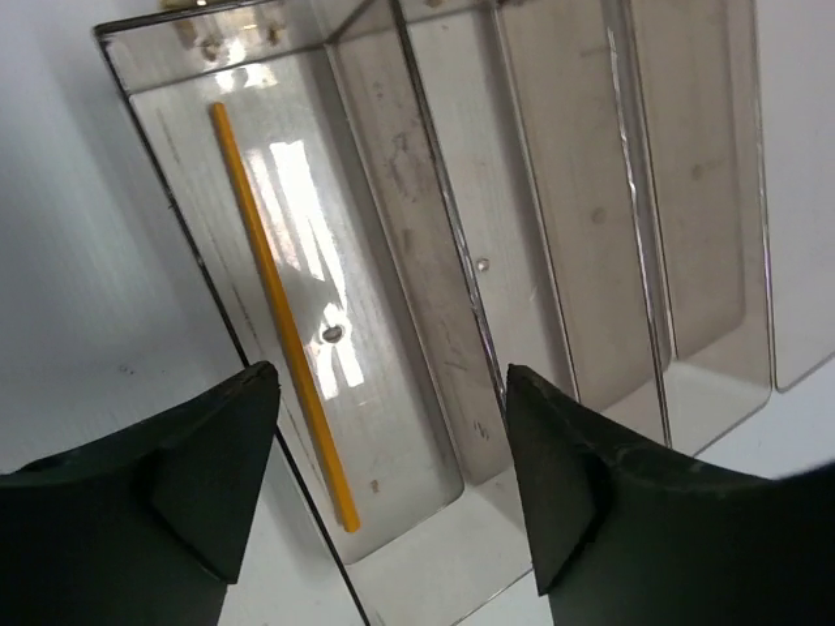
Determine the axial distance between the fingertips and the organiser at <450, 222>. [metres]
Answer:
The organiser at <450, 222> is 0.050 metres ahead.
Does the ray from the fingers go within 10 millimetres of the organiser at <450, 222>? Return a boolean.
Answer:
false
